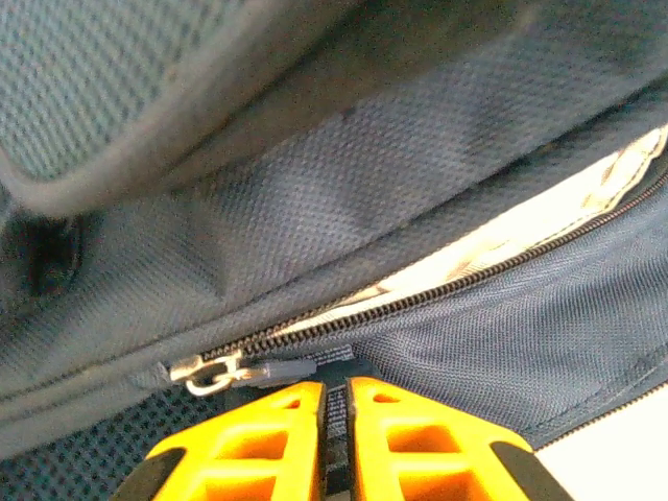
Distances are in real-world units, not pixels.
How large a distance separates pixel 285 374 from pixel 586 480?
12.5 cm

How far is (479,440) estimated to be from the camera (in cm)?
6.3

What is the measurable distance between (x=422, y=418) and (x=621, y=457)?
0.131 metres

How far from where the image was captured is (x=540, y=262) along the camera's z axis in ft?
0.391

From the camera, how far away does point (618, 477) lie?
0.149 meters

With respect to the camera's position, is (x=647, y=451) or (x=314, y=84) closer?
(x=314, y=84)

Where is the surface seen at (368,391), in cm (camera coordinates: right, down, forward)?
(0.8, 2.9, 8.2)

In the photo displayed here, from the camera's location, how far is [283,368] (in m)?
0.104

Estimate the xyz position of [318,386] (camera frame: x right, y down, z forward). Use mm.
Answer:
(-2, 29, 85)

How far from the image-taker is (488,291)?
0.115 meters

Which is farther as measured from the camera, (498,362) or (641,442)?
(641,442)

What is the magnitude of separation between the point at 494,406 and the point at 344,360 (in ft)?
0.173

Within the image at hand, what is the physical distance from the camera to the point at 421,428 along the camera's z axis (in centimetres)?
7.2

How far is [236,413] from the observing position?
7.4 cm

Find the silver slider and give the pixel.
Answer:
(206,373)

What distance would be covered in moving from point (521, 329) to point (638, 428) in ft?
0.244

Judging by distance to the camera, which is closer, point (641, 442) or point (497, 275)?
point (497, 275)

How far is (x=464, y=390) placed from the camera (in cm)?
12.3
